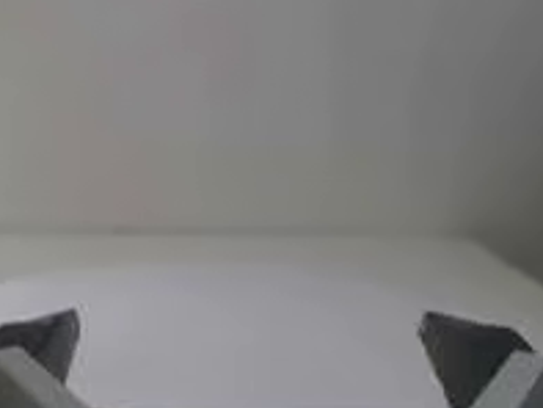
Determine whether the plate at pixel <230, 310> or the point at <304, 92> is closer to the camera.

the plate at pixel <230, 310>

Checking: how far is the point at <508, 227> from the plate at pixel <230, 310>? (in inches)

~14 in

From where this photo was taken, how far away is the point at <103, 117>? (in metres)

~0.67 m

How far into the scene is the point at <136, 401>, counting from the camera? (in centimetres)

~42 cm

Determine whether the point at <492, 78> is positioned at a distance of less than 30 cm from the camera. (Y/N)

N

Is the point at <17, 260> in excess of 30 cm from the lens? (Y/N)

Y

